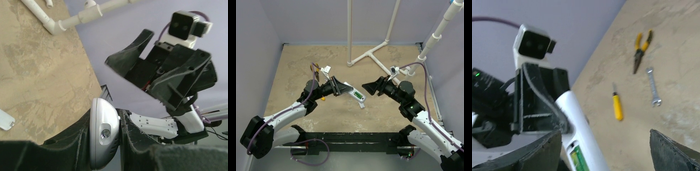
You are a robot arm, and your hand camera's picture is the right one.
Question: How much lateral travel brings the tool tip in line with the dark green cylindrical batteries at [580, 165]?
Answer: 0.027m to the left

